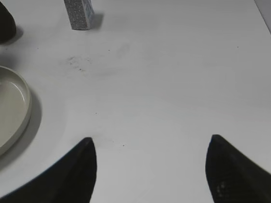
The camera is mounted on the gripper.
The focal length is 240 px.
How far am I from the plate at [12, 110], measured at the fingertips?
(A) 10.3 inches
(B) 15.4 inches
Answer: (B)
